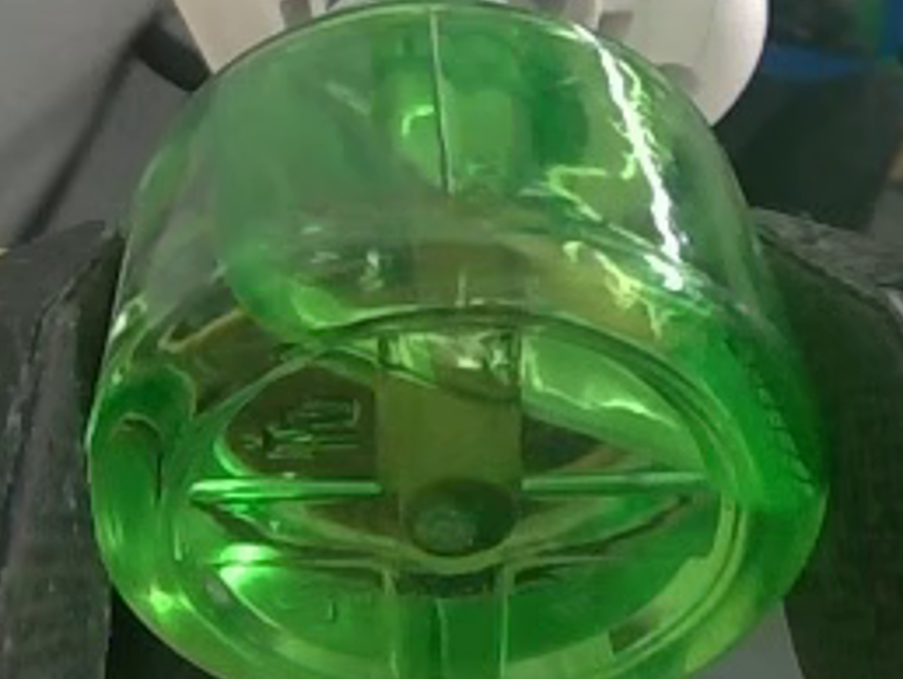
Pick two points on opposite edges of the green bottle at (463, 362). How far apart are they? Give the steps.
Real size ≈ 4.2 cm
Endpoints: (96, 485), (760, 264)
Apparent size = √((760 − 96)² + (485 − 264)²) = 700 px
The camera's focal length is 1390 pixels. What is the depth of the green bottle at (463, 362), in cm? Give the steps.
Distance from the camera = focal length × real size ÷ apparent size = 1390 × 4.2 ÷ 700 = 8.3 cm
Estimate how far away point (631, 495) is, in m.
0.081
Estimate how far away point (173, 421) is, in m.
0.080
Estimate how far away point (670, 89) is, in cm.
9.8
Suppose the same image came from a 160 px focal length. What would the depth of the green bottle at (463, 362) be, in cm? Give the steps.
Distance from the camera = focal length × real size ÷ apparent size = 160 × 4.2 ÷ 700 = 1.0 cm
